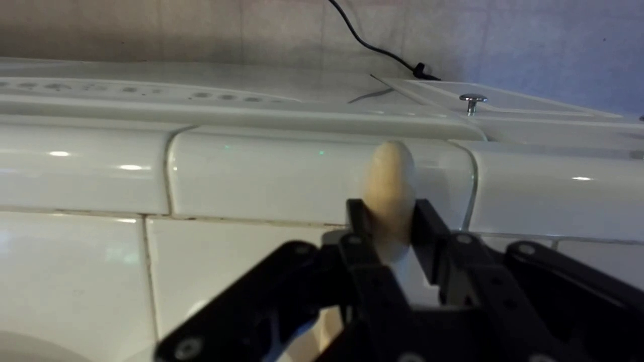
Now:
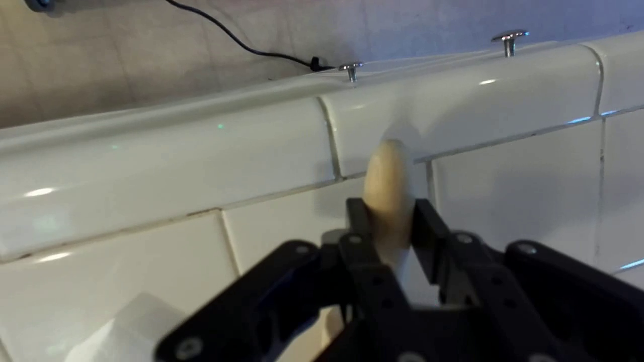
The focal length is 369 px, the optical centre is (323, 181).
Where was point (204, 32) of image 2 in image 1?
[322, 14]
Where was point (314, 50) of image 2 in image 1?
[422, 56]
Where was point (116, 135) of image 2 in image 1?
[285, 141]
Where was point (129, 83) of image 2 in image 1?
[242, 45]
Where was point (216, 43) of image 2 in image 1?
[331, 27]
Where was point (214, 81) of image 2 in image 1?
[318, 63]
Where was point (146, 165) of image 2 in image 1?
[304, 175]
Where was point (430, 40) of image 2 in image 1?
[546, 75]
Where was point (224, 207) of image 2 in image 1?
hidden
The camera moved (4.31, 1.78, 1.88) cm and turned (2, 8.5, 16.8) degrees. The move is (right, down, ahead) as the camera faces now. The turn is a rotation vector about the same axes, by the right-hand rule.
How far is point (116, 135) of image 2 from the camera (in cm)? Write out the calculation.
Match in image 1: (285, 141)
Lens distortion: small
Corrected for the turn = (285, 141) rotated by (-2, -8.5, -16.8) degrees = (221, 174)
Disparity in x = 221 - 116 = 105 px
Pixels from centre = 221 - 323 = -102 px
Depth = (focal length * move right - pixels from centre * move ahead) / disparity = (369 * 4.31 - (-102) * 1.88) / 105 = (1590.39 - (-191.76)) / 105 = 1782.15 / 105 = 17.0 cm
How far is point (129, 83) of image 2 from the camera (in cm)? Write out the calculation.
Match in image 1: (242, 45)
Lens distortion: small
Corrected for the turn = (242, 45) rotated by (-2, -8.5, -16.8) degrees = (148, 91)
Disparity in x = 148 - 129 = 19 px
Pixels from centre = 148 - 323 = -175 px
Depth = (focal length * move right - pixels from centre * move ahead) / disparity = (369 * 4.31 - (-175) * 1.88) / 19 = (1590.39 - (-329)) / 19 = 1919.39 / 19 = 101.0 cm
